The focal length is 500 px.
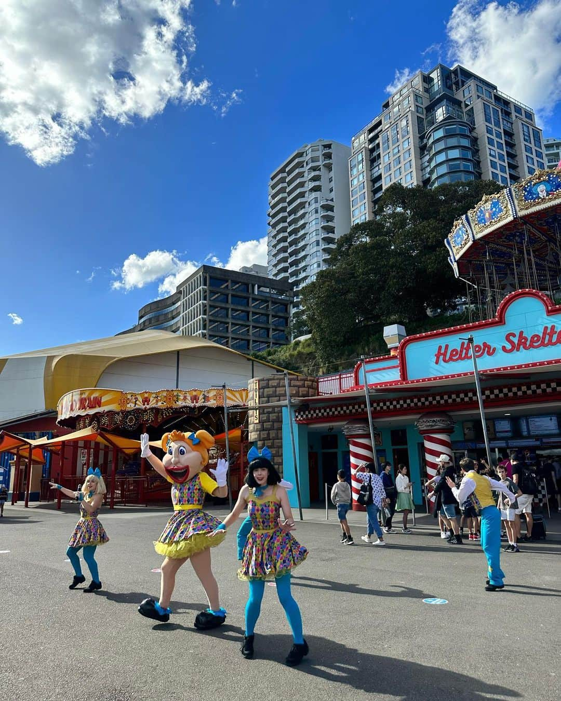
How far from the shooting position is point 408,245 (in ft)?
117

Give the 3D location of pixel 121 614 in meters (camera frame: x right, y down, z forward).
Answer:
(-1.77, 2.95, 5.57)

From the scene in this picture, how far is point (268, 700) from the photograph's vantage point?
3.46 m

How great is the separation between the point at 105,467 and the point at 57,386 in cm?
976

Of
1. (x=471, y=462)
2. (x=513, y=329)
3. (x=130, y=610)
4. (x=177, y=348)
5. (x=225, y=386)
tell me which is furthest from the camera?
(x=177, y=348)

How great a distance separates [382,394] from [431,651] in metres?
12.9

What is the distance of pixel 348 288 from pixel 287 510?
3359 cm

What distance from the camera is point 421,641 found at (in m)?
4.55

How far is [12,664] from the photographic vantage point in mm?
4141

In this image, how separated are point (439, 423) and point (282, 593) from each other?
12.7 metres

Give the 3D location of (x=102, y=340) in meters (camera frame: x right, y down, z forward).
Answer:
(-16.38, -0.93, 45.88)

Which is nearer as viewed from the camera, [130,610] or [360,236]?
[130,610]

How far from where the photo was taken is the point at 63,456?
76.5ft

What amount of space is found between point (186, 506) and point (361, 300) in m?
32.9

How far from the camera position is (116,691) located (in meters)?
3.60

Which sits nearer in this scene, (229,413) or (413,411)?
(413,411)

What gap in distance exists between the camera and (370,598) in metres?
6.18

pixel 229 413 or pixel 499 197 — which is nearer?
pixel 499 197

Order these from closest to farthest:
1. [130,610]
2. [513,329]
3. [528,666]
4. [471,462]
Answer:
[528,666] < [130,610] < [471,462] < [513,329]

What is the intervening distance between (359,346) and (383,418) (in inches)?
755

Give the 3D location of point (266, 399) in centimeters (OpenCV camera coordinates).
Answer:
(-54, 192, 1950)

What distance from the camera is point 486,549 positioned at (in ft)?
21.1

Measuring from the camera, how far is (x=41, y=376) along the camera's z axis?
36.2 m
